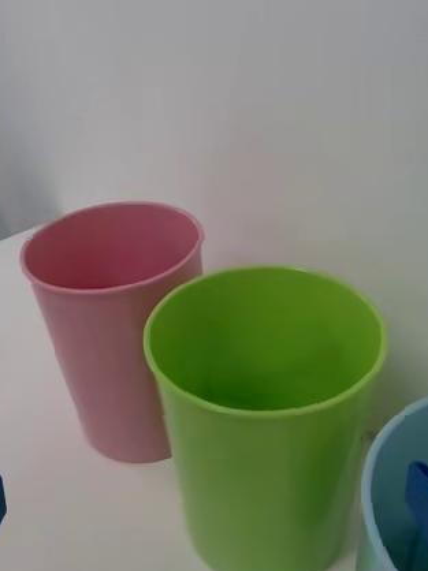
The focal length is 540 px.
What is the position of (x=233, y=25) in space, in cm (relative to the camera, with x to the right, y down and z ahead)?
(1.7, -23.2, 50.0)

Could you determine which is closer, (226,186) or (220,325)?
(220,325)

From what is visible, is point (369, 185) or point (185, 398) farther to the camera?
point (369, 185)

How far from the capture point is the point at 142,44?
617 mm

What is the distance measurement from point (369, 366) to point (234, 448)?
115 mm

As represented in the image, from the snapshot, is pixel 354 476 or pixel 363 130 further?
pixel 363 130

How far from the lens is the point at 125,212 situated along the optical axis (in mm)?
558

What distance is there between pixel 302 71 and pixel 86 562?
463 mm

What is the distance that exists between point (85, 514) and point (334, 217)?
365mm

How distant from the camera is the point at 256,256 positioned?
60.2 cm

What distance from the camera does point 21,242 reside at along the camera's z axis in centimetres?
98.2

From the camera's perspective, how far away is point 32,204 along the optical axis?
1.123 m

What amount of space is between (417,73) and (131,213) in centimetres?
29.3

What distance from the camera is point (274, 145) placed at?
1.694 feet

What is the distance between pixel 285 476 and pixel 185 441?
70mm

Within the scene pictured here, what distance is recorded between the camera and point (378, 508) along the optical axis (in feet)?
1.002

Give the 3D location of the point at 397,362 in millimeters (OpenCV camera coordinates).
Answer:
(169, 72, 496)

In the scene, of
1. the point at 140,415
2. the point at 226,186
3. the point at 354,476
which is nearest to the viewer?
the point at 354,476

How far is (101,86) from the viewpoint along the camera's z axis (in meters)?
0.723

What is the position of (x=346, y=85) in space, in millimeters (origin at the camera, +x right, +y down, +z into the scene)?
(102, -154, 430)

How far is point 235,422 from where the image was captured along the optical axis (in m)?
0.310

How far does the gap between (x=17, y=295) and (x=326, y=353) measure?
0.559m

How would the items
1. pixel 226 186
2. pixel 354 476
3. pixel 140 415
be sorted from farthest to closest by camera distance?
pixel 226 186, pixel 140 415, pixel 354 476
